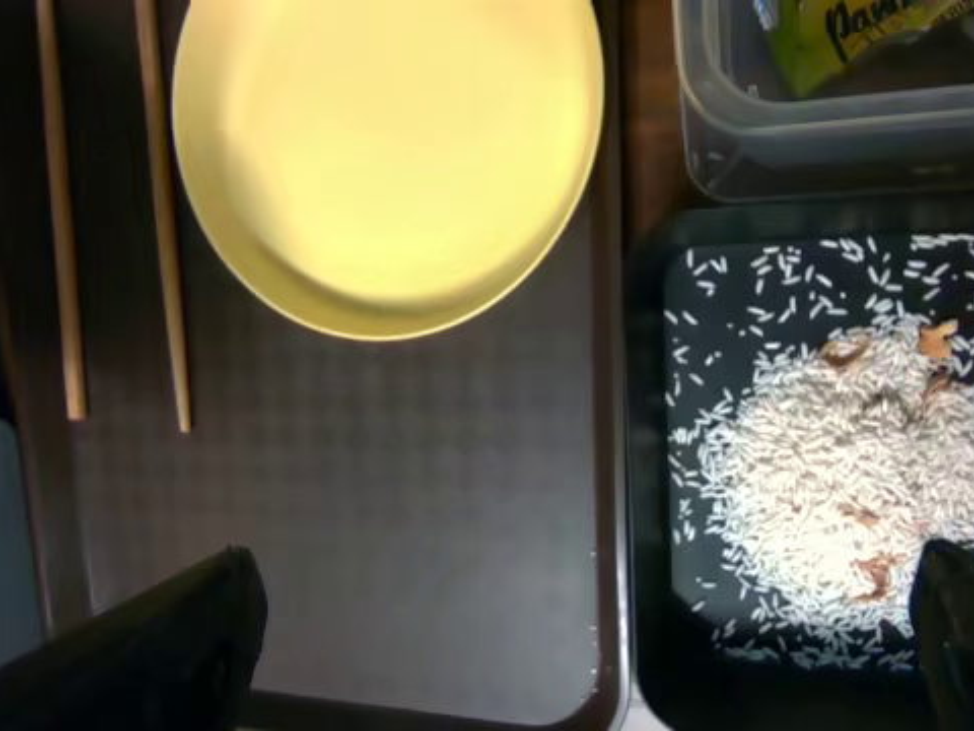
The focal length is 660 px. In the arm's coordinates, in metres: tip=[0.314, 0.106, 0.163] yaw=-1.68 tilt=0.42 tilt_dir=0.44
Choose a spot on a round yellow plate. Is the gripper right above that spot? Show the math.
Round yellow plate: at (388, 120)
Where the gripper would land: (676, 420)
Gap right in the picture ≈ -0.122 m
Gap up in the picture ≈ 0.122 m
Picture right, in the arm's axes = (cos(yaw), sin(yaw)) = (cos(-1.68), sin(-1.68)) = (-0.109, -0.994)
Picture up, in the arm's axes = (-sin(yaw), cos(yaw)) = (0.994, -0.109)
Move = gap right · picture right + gap up · picture up = -0.122 · (-0.109, -0.994) + 0.122 · (0.994, -0.109) = (0.135, 0.108) m
New position = tip + move = (0.314, 0.106) + (0.135, 0.108) = (0.449, 0.214) m
Length of the move = √(0.135² + 0.108²) = 0.173 m
Lined up (within 0.02 m)? 0.173 ≥ 0.02, so no
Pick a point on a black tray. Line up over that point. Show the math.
Black tray: at (709, 691)
Where the gripper would land: (676, 420)
Gap right in the picture ≈ 0.015 m
Gap up in the picture ≈ -0.109 m
Picture right, in the arm's axes = (cos(yaw), sin(yaw)) = (cos(-1.68), sin(-1.68)) = (-0.109, -0.994)
Picture up, in the arm's axes = (-sin(yaw), cos(yaw)) = (0.994, -0.109)
Move = gap right · picture right + gap up · picture up = 0.015 · (-0.109, -0.994) + (-0.109) · (0.994, -0.109) = (-0.110, -0.003) m
New position = tip + move = (0.314, 0.106) + (-0.110, -0.003) = (0.204, 0.103) m
Length of the move = √((-0.110)² + (-0.003)²) = 0.110 m
Lined up before moving (within 0.02 m)? 0.110 ≥ 0.02, so no
